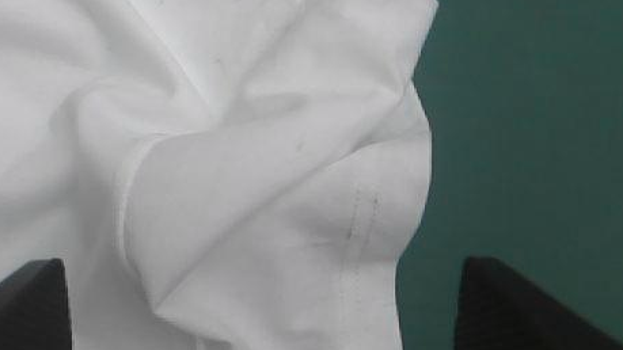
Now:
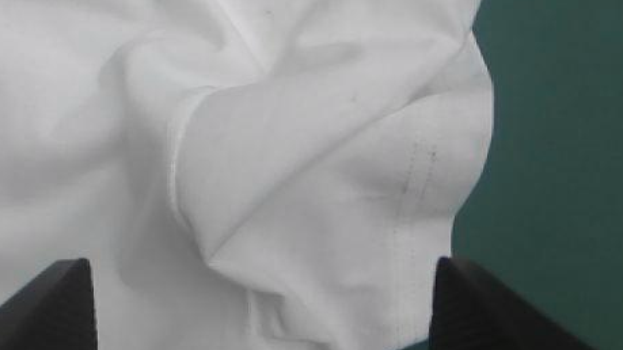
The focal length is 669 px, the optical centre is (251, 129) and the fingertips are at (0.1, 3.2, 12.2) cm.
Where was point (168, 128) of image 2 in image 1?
[118, 175]
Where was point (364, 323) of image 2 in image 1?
out of view
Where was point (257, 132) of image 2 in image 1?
[204, 180]
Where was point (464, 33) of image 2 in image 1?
[404, 85]
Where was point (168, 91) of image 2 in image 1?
[119, 138]
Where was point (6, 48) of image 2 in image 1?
out of view
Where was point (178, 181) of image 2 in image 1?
[126, 228]
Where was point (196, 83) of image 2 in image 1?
[146, 130]
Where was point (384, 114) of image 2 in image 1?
[329, 162]
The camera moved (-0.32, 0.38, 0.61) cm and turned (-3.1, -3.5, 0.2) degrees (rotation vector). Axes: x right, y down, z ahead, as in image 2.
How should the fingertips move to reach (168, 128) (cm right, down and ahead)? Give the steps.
Match in image 1: (118, 175)
Lens distortion: small
With the camera's turn undone = (118, 175) rotated by (3.1, 3.5, -0.2) degrees = (160, 139)
Shift in y = 139 - 128 = 11 px
Pixels from centre = 139 - 129 = 10 px
Depth = (focal length * move down - pixels from centre * move ahead) / shift = (669 * 0.38 - 10 * 0.61) / 11 = (254.22 - 6.1) / 11 = 248.12 / 11 = 22.6 cm
Right of the camera = (x - centre x) * depth / focal length = (168 - 251) * 22.6 / 669 = -2.8 cm
Down from the camera = (y - centre y) * depth / focal length = (128 - 129) * 22.6 / 669 = 0.0 cm
From the fingertips = (right, down, depth) - fingertips = (-2.8, 0.0, 22.6) - (0.1, 3.2, 12.2) = (-2.9, -3.2, 10.4) cm
Is that point where the fingertips would close? no
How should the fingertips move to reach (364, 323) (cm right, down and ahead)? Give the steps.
Match in image 1: out of view, so can't triangulate
Estimated depth ≈ 23.4 cm
Right of the camera = (x - centre x) * depth / focal length = (364 - 251) * 23.4 / 669 = 4.0 cm
Down from the camera = (y - centre y) * depth / focal length = (323 - 129) * 23.4 / 669 = 6.8 cm
From the fingertips = (right, down, depth) - fingertips = (4.0, 6.8, 23.4) - (0.1, 3.2, 12.2) = (3.9, 3.6, 11.2) cm
Is that point where the fingertips would close? no
